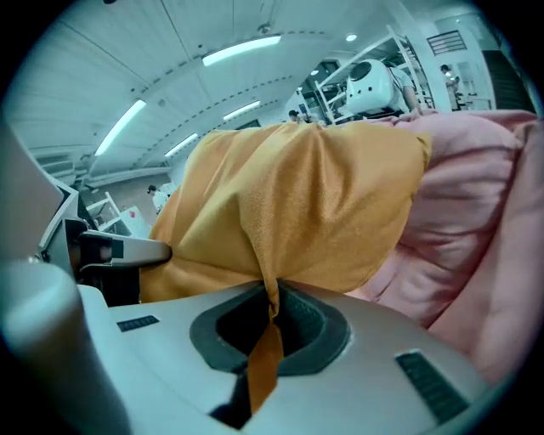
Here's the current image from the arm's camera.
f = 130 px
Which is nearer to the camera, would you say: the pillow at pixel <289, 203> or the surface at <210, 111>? pillow at pixel <289, 203>
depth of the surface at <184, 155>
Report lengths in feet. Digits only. 13.3
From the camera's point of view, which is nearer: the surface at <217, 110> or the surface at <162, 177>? surface at <217, 110>
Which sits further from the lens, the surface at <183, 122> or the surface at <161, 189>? surface at <161, 189>
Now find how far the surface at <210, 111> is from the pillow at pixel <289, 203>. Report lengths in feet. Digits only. 14.8
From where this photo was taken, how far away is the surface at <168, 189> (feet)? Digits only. 12.4
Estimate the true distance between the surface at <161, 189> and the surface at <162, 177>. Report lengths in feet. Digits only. 2.4
